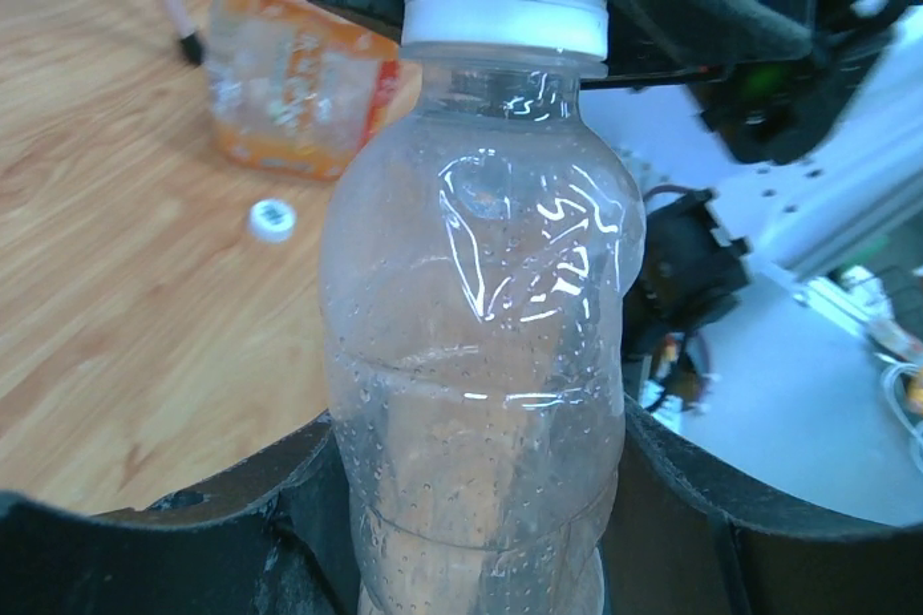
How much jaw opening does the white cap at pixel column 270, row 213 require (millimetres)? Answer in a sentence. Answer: For the white cap at pixel column 270, row 213, the width is 31 millimeters.
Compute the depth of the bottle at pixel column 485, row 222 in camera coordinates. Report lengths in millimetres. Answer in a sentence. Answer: By my estimate, the bottle at pixel column 485, row 222 is 80 millimeters from the camera.
